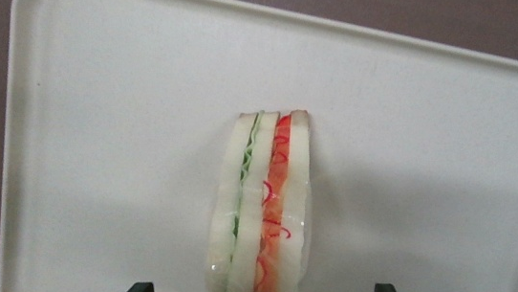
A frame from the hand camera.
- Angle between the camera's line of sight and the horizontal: 79 degrees
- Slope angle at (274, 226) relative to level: 43 degrees
